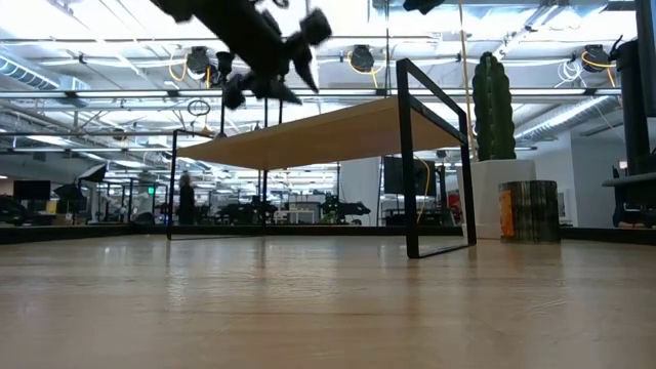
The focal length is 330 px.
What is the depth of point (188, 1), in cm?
36.1
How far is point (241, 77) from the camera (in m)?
0.482
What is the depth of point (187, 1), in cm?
36.1
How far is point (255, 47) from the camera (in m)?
0.418
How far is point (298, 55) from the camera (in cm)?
45.4
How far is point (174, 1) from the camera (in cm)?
36.3
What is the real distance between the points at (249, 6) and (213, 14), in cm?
4.8
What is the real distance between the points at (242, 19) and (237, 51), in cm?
3.9
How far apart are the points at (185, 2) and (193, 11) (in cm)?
1.1
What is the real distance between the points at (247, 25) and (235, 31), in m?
0.017
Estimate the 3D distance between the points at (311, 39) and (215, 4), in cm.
11.6
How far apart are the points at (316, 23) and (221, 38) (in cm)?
11.7
